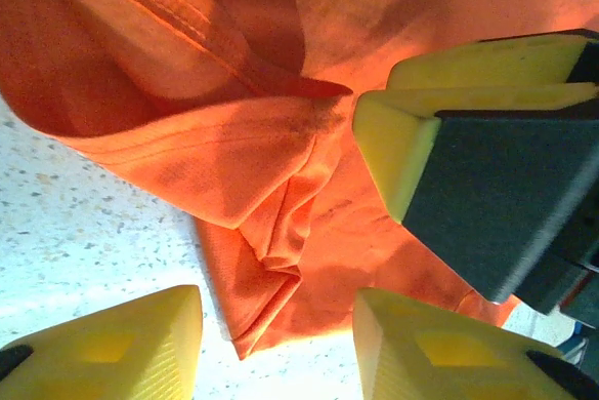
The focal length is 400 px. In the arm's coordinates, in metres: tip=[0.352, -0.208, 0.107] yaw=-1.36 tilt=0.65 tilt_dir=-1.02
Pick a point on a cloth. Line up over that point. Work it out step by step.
Cloth: at (200, 53)
Spot straight below the gripper: (147, 194)
Offset right in the image ≈ 0.015 m
Offset up in the image ≈ 0.057 m
Image right, in the arm's axes = (cos(yaw), sin(yaw)) = (cos(-1.36), sin(-1.36)) = (0.209, -0.978)
Image up, in the arm's axes = (-sin(yaw), cos(yaw)) = (0.978, 0.209)
Move = offset right · image right + offset up · image up = 0.015 · (0.209, -0.978) + 0.057 · (0.978, 0.209) = (0.059, -0.003) m
New position = tip + move = (0.352, -0.208) + (0.059, -0.003) = (0.411, -0.211) m
Distance to move = √(0.059² + (-0.003)²) = 0.059 m
Already lined up (within 0.02 m)? 0.059 ≥ 0.02, so no
